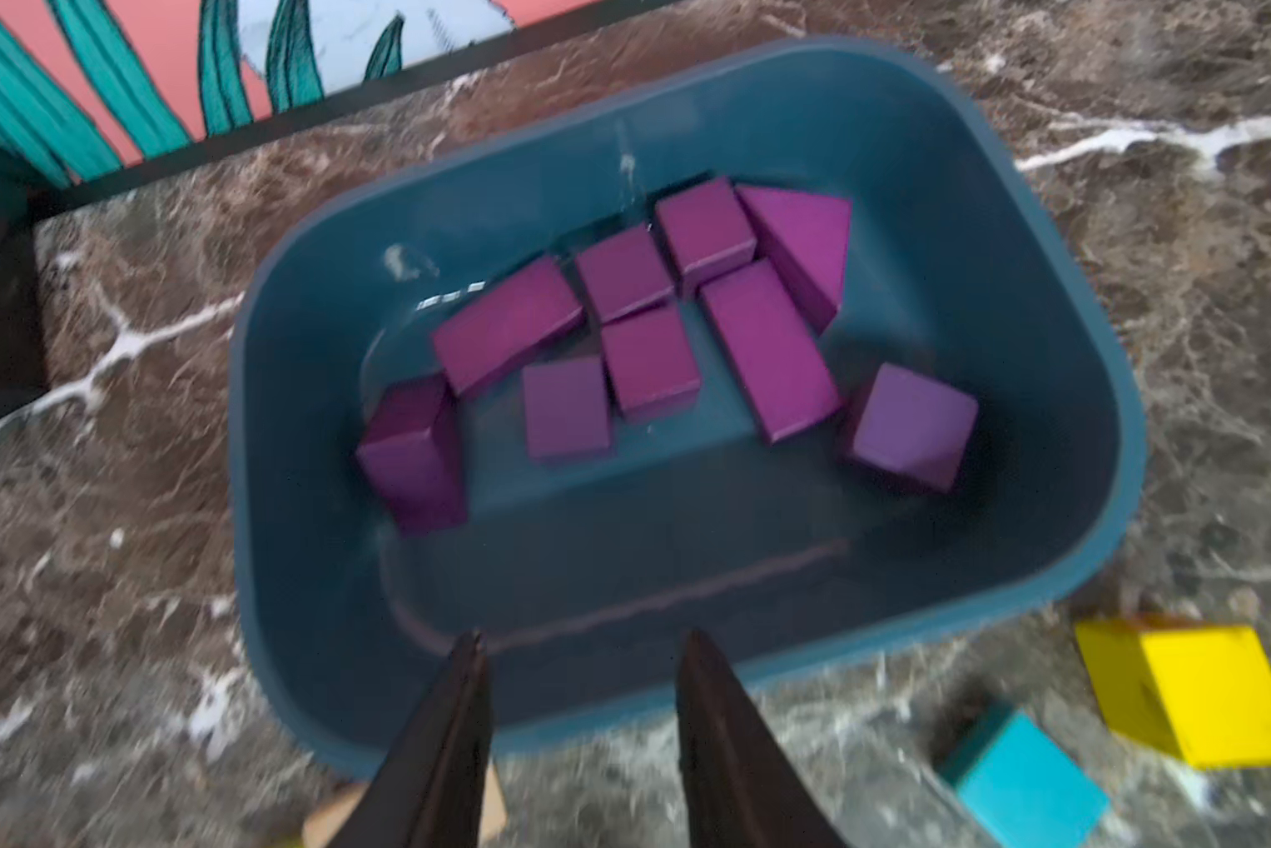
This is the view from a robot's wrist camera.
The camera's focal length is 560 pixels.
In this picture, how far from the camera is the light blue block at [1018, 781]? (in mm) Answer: Around 160 millimeters.
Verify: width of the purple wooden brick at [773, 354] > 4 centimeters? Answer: no
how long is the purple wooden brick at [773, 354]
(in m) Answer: About 0.059 meters.
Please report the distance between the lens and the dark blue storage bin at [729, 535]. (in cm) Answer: I'd say 19.9 centimeters.
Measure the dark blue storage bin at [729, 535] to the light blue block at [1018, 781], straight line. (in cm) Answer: ~9.8 centimeters
